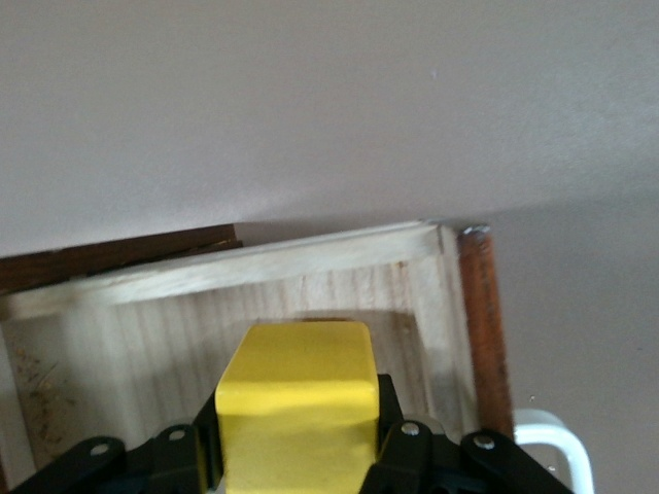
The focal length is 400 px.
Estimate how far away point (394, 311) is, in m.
0.170
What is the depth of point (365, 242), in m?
0.125
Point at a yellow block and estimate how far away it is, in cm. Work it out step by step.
Pixel: (296, 393)
Endpoints: (216, 408), (378, 408)
Size in pixels = 378 - 216 = 162 px
Real size ~ 4.8 cm
Distance from the camera = focal length * real size / size in pixels = 400 * 4.8 / 162 = 11.9 cm
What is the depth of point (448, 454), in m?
0.110
